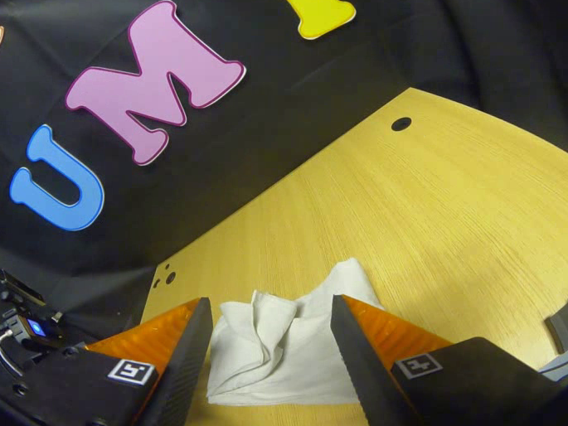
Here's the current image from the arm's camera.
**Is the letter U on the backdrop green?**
No, the letter U is blue.

**What's the spatial distance between the surface at <327, 191> and the surface at <385, 18>?**
around 61.5 cm

**please estimate depth for the worktop at pixel <447, 198>**
around 39.1 cm

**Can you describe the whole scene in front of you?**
I see a light wooden table, tilted in my view, with a rumpled white cloth lying near my black and orange gripper fingers. Behind the table hangs a dark backdrop with big colourful letters on it. Some dark equipment with a small lit blue screen is at the left edge.

**Between the worktop at pixel <447, 198> and the surface at <418, 129>, what's the distance?**
around 27.0 cm

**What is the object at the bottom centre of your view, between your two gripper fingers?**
A crumpled white cloth

